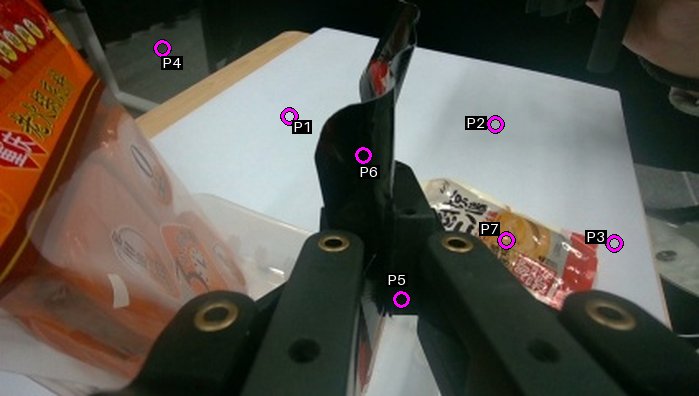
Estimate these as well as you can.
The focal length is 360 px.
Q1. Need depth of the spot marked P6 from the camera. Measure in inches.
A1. 3.3 in.

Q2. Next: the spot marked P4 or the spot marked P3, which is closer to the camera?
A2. The spot marked P3.

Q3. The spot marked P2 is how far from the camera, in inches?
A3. 18.1 in.

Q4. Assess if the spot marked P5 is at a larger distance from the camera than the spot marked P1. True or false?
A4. False.

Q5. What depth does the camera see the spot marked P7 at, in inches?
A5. 11.7 in.

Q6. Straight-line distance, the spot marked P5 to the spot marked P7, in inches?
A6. 9.5 in.

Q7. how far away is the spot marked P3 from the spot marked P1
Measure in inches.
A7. 14.5 in.

